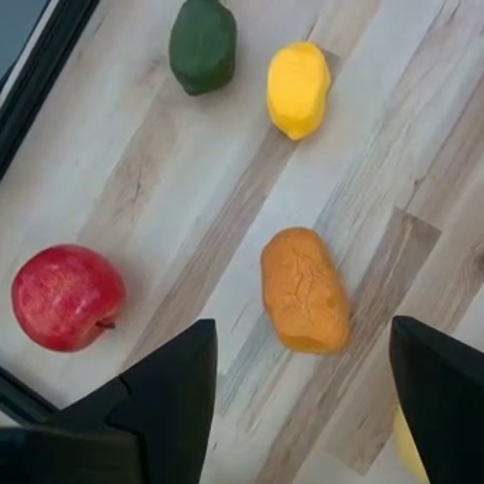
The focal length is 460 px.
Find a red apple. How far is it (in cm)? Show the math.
Position in the image: (68, 295)
Edges: (23, 330), (110, 262)
Size in the image = √((110 - 23)² + (330 - 262)²) = 110 px
Physical size ≈ 7.9 cm
Distance = focal length × physical size / size in the image = 460 × 7.9 / 110 = 33.0 cm
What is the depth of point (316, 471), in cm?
35.5
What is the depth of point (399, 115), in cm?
35.9
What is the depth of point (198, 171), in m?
0.39
